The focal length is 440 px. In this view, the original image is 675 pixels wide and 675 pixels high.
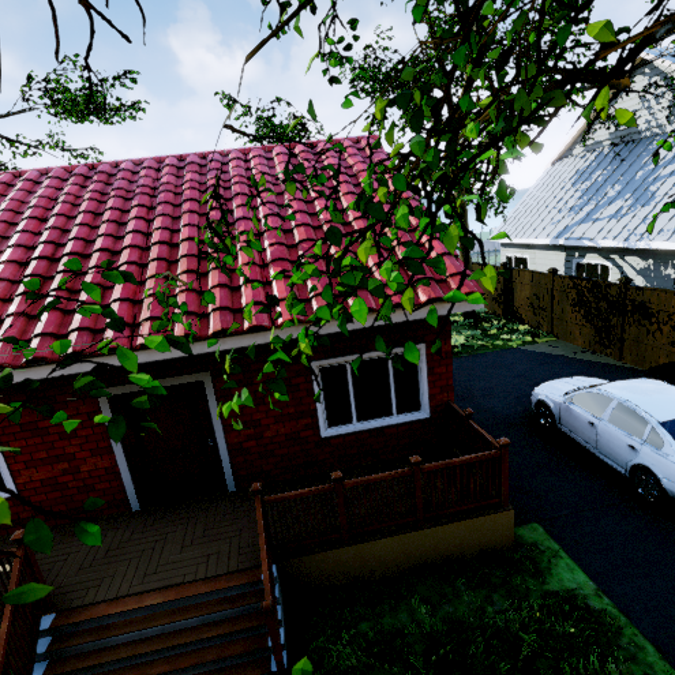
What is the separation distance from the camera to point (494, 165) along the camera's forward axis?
275cm

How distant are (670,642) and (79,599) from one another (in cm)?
725

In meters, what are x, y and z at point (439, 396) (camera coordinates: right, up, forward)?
(1.86, -1.08, 7.87)

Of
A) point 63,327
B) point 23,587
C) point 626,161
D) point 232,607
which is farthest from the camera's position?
point 626,161

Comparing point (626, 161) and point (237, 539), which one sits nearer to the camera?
point (237, 539)

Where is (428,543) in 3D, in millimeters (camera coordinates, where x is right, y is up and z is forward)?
(1319, -2980, 6140)

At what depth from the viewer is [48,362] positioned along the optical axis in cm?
605

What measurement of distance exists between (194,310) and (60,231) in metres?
3.82

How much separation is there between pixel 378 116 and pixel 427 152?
335 mm

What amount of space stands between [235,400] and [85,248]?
6735mm

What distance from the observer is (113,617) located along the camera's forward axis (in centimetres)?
534

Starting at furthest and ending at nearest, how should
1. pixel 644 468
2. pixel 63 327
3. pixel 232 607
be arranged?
pixel 644 468 → pixel 63 327 → pixel 232 607

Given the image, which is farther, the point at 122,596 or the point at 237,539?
the point at 237,539

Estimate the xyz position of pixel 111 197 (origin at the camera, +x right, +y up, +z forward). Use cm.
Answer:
(-463, 285, 911)

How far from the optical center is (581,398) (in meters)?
8.97

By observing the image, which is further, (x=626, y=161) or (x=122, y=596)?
(x=626, y=161)

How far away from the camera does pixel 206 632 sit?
17.1 ft

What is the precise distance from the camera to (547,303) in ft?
53.3

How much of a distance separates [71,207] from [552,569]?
1067 centimetres

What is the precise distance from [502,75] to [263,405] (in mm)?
6041

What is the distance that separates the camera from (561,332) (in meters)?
15.8

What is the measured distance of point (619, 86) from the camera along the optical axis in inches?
79.6

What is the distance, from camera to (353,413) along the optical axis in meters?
7.68
